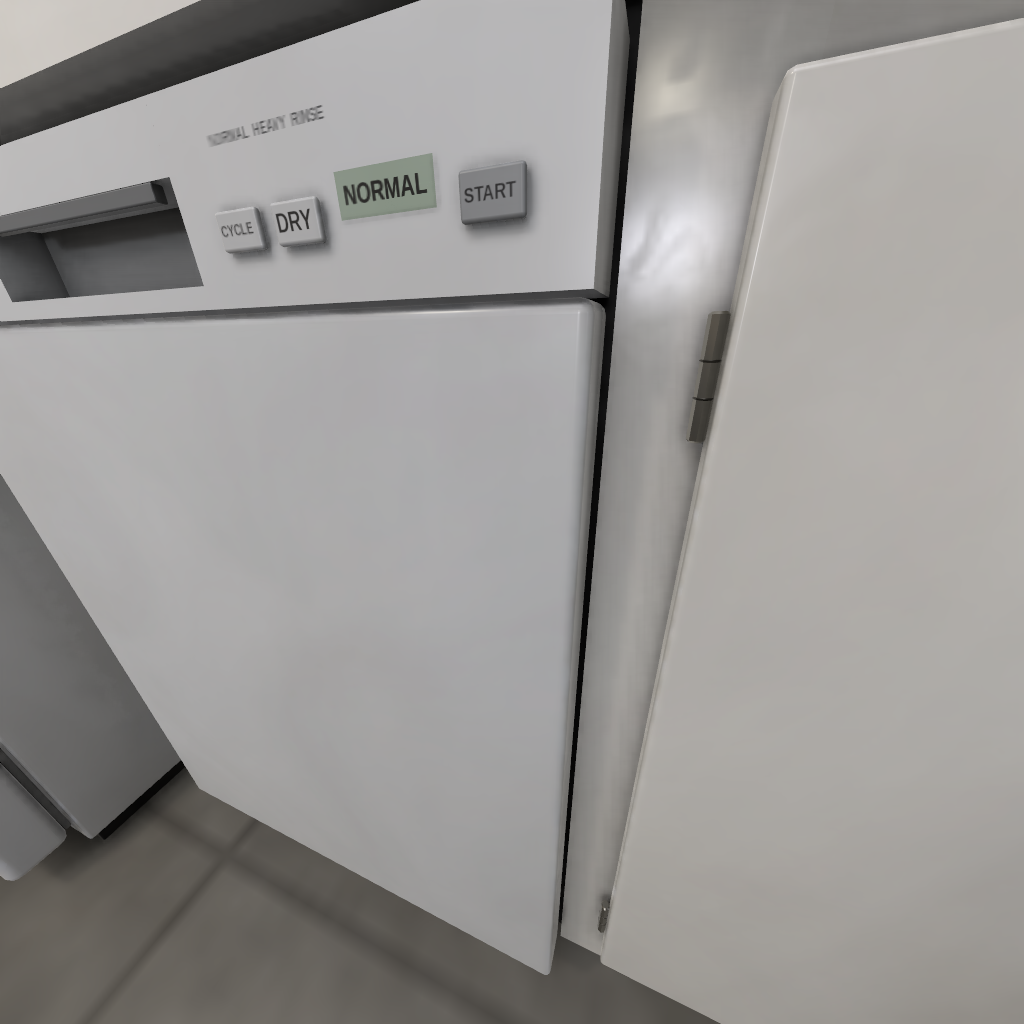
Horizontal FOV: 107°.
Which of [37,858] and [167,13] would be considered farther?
[37,858]

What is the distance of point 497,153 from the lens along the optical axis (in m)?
0.132

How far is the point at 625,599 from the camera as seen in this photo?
0.226 m

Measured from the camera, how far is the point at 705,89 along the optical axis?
13.1cm

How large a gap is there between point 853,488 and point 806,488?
0.015 meters

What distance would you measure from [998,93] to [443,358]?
0.181m

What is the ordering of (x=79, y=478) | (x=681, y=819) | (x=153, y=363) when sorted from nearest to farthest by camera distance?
(x=153, y=363), (x=681, y=819), (x=79, y=478)

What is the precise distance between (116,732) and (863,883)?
96.0 centimetres

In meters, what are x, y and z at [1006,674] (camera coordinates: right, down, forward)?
(0.204, 0.067, 0.156)

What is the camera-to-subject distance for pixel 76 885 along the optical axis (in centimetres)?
58.4

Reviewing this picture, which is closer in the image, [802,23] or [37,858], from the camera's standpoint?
[802,23]

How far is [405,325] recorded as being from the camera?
0.172m

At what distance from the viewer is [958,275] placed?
4.56 inches

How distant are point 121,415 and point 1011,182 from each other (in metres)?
0.457

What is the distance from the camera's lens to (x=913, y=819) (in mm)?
198

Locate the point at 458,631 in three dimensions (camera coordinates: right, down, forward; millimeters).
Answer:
(-35, 77, 245)

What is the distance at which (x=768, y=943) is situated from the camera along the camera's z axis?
0.933 feet

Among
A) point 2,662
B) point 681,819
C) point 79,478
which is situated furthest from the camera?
point 2,662

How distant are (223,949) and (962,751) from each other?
2.798ft

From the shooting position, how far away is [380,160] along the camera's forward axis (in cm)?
14.6

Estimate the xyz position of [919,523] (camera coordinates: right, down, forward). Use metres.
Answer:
(0.156, 0.004, 0.145)

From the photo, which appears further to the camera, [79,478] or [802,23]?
[79,478]

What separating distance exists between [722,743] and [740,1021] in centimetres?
36.5
